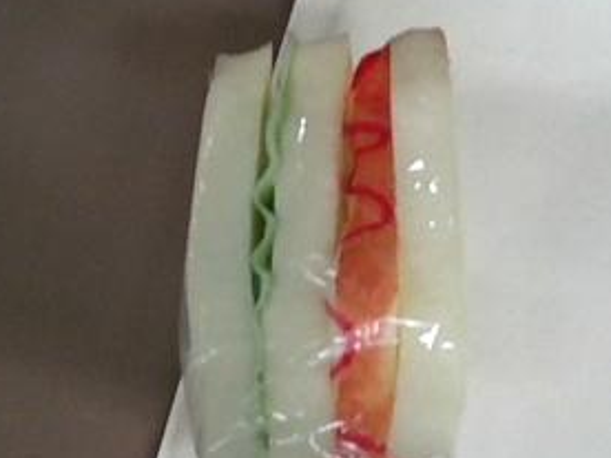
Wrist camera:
Camera-to-surface at (543,412) range? 282 millimeters.
Depth to the surface at (576,235), please. 259 millimeters.
What distance separates the surface at (432,335) from the camera? 121 millimeters.
Could you estimate how much farther the surface at (523,36) is from the camera than the surface at (286,383)? 119 millimeters.
How far apart, point to point, are the surface at (355,89) and the surface at (576,235)? 143 millimeters.
whether the surface at (355,89) is farther from the viewer than the surface at (38,193) No.
